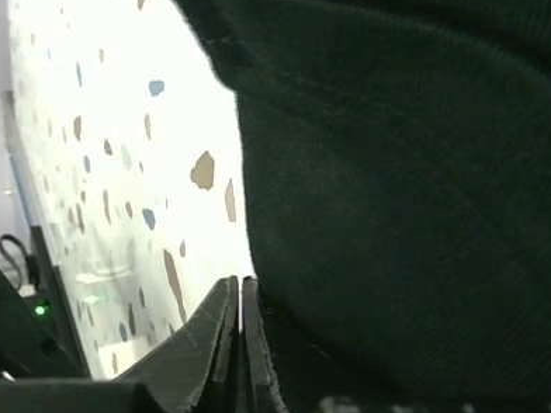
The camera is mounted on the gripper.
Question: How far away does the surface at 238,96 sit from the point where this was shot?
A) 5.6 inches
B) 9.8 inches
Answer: A) 5.6 inches

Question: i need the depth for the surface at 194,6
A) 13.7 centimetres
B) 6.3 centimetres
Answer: A) 13.7 centimetres

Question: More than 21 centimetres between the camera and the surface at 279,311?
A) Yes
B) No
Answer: B) No

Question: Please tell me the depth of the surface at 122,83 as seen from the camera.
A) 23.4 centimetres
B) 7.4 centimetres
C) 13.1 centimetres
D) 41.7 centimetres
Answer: A) 23.4 centimetres

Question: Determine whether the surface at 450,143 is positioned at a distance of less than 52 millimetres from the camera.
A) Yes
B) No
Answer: B) No

